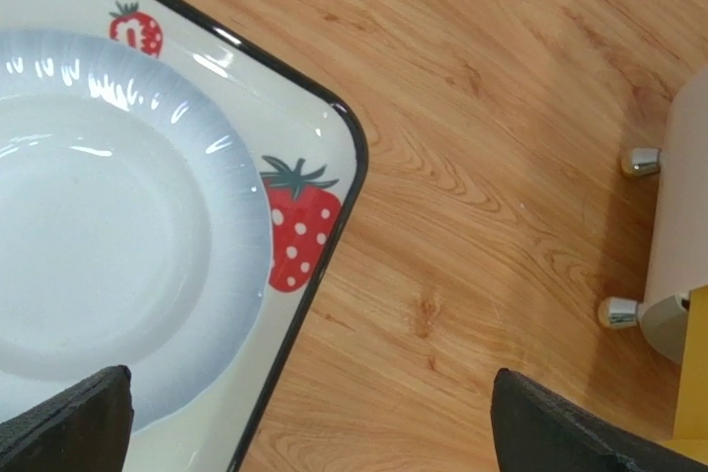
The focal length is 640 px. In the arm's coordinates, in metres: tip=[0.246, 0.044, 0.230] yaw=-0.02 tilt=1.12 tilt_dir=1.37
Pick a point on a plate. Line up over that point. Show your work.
Plate: at (30, 239)
Going straight down, the gripper lands at: (175, 415)
Gap right in the image ≈ -0.081 m
Gap up in the image ≈ 0.088 m
Image right, in the arm's axes = (cos(yaw), sin(yaw)) = (cos(-0.02), sin(-0.02)) = (1.000, -0.020)
Image up, in the arm's axes = (-sin(yaw), cos(yaw)) = (0.020, 1.000)
Move = gap right · image right + gap up · image up = -0.081 · (1.000, -0.020) + 0.088 · (0.020, 1.000) = (-0.079, 0.090) m
Goal = tip + move = (0.246, 0.044) + (-0.079, 0.090) = (0.167, 0.134) m
Distance to move = √((-0.079)² + 0.090²) = 0.120 m
Already lined up (within 0.02 m)? 0.120 ≥ 0.02, so no
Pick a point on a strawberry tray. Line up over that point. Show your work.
Strawberry tray: at (326, 165)
Going straight down, the gripper lands at: (175, 415)
Gap right in the image ≈ 0.086 m
Gap up in the image ≈ 0.158 m
Image right, in the arm's axes = (cos(yaw), sin(yaw)) = (cos(-0.02), sin(-0.02)) = (1.000, -0.020)
Image up, in the arm's axes = (-sin(yaw), cos(yaw)) = (0.020, 1.000)
Move = gap right · image right + gap up · image up = 0.086 · (1.000, -0.020) + 0.158 · (0.020, 1.000) = (0.089, 0.156) m
Goal = tip + move = (0.246, 0.044) + (0.089, 0.156) = (0.335, 0.200) m
Distance to move = √(0.089² + 0.156²) = 0.180 m
Already lined up (within 0.02 m)? 0.180 ≥ 0.02, so no
